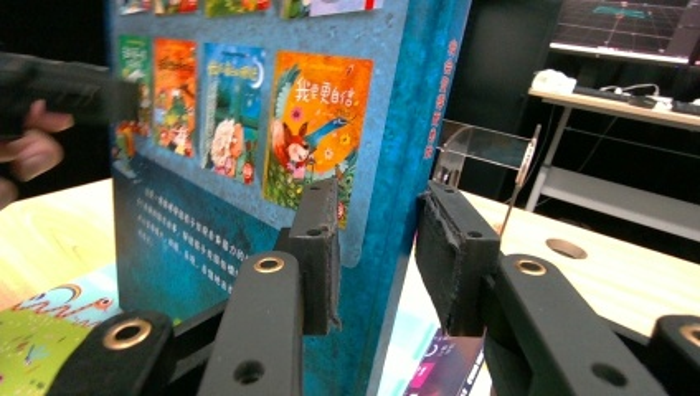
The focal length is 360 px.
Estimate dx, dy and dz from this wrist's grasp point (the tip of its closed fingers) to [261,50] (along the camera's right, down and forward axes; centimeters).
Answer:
(-3.8, -5.6, 0.7)

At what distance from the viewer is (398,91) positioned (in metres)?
0.086

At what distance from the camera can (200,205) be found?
17.3 cm

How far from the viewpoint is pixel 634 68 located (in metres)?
1.508

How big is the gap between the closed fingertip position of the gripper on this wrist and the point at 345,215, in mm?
16

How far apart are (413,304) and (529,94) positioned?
4.363ft

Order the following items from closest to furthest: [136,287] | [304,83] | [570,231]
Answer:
[304,83]
[136,287]
[570,231]

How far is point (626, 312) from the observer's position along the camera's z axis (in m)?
0.353

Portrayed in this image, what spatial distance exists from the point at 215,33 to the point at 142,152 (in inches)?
3.80

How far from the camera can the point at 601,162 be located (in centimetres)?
167.2

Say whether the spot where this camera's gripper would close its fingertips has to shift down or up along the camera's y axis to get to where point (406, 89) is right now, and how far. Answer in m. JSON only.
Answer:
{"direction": "up", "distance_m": 0.032}

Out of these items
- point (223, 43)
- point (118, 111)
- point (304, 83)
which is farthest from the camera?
point (118, 111)

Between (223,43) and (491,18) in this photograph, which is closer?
(223,43)

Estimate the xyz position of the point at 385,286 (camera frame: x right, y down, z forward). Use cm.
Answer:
(1.0, 2.4, 9.6)

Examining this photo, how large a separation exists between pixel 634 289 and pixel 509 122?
1.354 meters

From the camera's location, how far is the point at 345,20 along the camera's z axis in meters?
0.092

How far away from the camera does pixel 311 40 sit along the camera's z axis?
0.329 ft

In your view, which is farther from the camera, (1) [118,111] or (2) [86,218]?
(2) [86,218]

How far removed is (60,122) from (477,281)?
214 mm

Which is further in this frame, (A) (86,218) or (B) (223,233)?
(A) (86,218)

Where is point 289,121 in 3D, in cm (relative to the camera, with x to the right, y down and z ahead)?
(-1.9, -2.4, 11.4)

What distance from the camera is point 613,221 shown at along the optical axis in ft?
5.994

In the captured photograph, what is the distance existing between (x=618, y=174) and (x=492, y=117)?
627 mm

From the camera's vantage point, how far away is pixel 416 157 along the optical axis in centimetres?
8.7

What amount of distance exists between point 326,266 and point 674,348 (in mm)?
58

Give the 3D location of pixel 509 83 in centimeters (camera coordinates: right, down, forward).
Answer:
(71.7, -51.2, 160.0)

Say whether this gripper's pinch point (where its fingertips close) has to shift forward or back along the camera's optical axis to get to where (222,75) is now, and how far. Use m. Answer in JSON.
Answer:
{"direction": "forward", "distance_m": 0.030}
